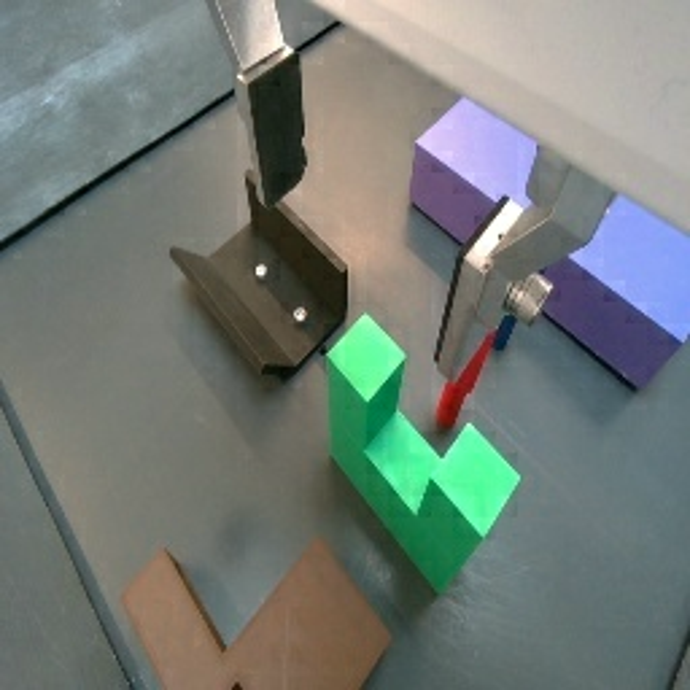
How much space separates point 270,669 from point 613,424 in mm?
271

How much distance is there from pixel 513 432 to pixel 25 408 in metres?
0.370

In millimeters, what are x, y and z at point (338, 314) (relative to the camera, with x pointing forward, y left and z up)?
(346, -1, 19)

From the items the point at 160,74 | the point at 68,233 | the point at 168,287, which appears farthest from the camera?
the point at 160,74

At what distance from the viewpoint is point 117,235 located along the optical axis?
39.6 cm

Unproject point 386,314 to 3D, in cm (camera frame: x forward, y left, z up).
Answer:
(35.6, -4.2, 1.9)

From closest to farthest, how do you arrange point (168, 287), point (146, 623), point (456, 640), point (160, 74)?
point (146, 623)
point (456, 640)
point (168, 287)
point (160, 74)

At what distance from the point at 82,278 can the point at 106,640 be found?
0.778ft

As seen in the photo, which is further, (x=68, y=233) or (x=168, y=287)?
(x=68, y=233)

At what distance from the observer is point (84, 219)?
0.407 metres

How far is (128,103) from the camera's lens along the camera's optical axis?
1.427 ft

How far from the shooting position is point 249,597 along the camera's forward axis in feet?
0.865

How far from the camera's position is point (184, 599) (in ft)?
0.773

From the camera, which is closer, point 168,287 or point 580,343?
point 580,343

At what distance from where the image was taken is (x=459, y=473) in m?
0.194

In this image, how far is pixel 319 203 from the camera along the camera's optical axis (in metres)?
0.412

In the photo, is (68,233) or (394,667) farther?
(68,233)

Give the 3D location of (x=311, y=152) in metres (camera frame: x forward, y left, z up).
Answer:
(0.446, 0.028, 0.153)

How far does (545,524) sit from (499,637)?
0.066 meters

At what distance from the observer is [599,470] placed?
296 mm

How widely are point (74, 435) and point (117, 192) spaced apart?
202 millimetres

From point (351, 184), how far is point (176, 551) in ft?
0.962

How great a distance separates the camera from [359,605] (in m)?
0.233
